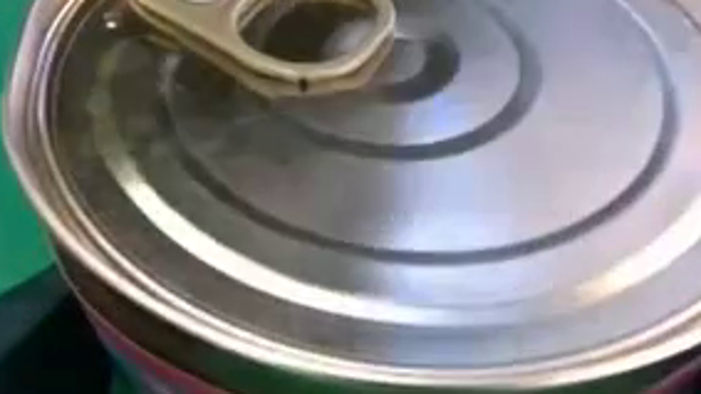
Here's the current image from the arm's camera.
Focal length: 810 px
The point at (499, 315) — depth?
7.1 cm
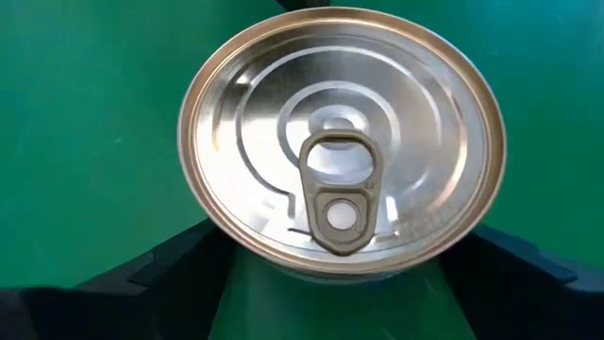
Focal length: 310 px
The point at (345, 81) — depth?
8.6 cm
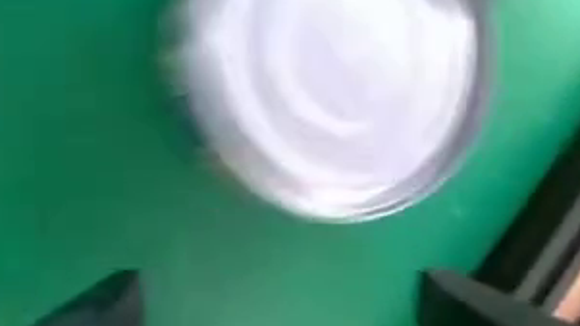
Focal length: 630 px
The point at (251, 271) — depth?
18.9 cm
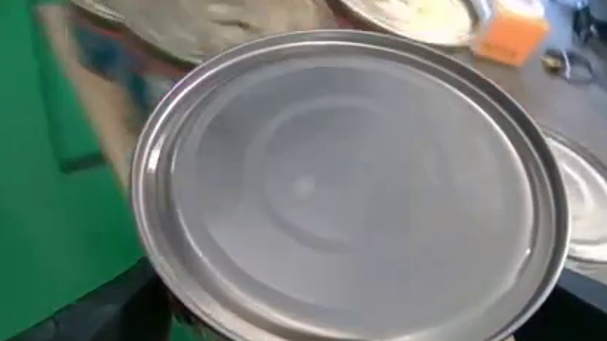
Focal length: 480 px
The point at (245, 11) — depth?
21.8 cm
